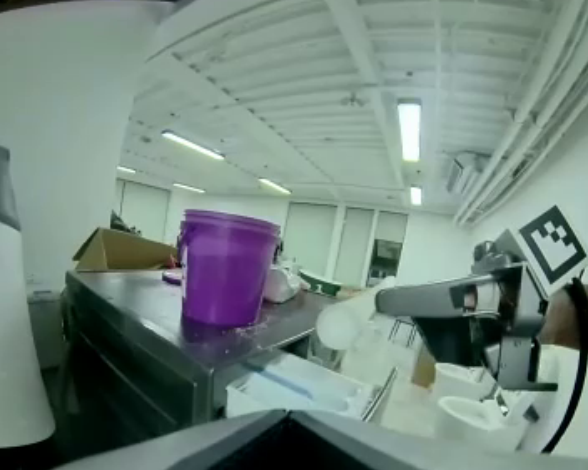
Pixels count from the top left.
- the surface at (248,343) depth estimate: 301 millimeters
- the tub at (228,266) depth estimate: 350 millimeters
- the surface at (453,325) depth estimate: 208 millimeters
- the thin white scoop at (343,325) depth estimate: 224 millimeters
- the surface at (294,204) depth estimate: 5464 millimeters
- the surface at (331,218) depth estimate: 5156 millimeters
